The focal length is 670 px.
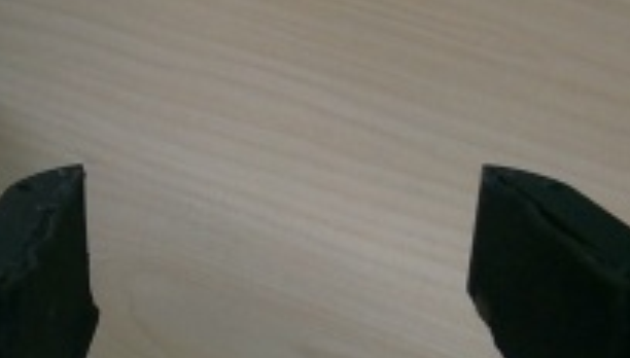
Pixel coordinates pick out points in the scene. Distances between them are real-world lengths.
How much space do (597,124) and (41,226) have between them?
27.6 centimetres

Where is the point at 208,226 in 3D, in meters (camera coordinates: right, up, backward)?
(-0.042, -0.019, -0.259)

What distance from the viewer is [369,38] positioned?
316mm

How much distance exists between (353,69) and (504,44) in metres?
0.073

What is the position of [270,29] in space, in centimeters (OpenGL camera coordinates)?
(-2.2, 7.0, -31.2)

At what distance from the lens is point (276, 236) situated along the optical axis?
0.261 meters

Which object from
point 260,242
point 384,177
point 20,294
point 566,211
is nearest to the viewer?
point 20,294

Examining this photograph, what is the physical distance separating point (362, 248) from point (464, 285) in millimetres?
39

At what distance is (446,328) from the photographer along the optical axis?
9.90 inches

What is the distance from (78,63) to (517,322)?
0.815 ft

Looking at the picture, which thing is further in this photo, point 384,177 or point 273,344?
point 384,177

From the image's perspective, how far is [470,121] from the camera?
0.298 meters

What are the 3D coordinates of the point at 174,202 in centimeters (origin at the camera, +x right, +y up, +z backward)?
(-5.6, -0.9, -26.2)

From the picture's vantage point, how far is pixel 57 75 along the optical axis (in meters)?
0.285

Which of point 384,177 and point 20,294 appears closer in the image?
point 20,294

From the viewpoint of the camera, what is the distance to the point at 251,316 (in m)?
0.244

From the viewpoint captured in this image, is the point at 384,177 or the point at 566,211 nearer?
the point at 566,211

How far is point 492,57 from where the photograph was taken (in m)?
0.318

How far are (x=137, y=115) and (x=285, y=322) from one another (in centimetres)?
10.8

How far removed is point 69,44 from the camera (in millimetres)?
294

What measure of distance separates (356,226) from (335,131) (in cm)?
4.5

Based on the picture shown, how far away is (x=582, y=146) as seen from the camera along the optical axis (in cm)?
29.9

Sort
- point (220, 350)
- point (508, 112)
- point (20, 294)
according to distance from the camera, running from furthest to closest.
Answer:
point (508, 112) > point (220, 350) > point (20, 294)
